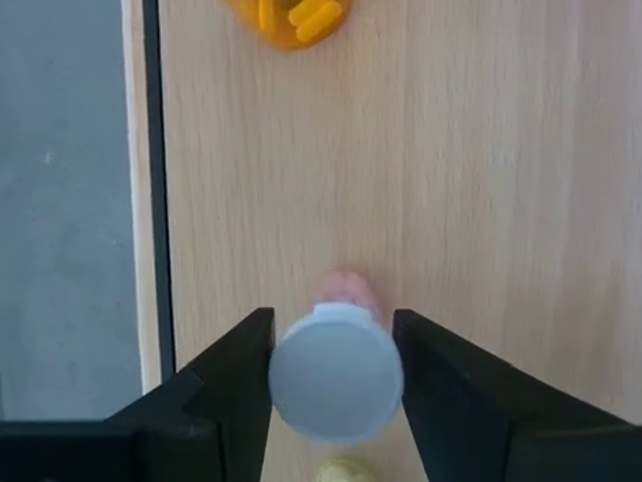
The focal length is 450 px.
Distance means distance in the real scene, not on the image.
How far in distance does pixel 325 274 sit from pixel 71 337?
46.94 inches

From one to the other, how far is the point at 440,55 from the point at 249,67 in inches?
2.38

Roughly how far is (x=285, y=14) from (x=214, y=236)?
7.4 centimetres

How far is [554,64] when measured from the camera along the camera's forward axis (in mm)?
133

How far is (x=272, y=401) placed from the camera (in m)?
0.09

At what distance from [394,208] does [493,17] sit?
62mm

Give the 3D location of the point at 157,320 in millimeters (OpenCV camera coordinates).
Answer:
(-62, 30, 167)

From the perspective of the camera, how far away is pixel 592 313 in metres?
0.13

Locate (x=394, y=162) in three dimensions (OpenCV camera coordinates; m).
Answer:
(0.022, -0.024, 0.142)

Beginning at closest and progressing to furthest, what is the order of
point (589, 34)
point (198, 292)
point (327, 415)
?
1. point (327, 415)
2. point (589, 34)
3. point (198, 292)

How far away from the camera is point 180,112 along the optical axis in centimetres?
15.4

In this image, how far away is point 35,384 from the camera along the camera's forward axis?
1.15 metres

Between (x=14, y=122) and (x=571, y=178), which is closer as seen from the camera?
(x=571, y=178)

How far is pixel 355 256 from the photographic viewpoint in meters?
0.15

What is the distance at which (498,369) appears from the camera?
0.07 meters

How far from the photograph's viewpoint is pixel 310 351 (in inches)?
3.38

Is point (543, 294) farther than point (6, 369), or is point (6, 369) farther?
point (6, 369)

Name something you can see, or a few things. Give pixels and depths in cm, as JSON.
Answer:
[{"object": "pale pink bottle", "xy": [335, 377], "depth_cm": 8.6}, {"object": "wooden shelf", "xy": [514, 203], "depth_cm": 13.6}]
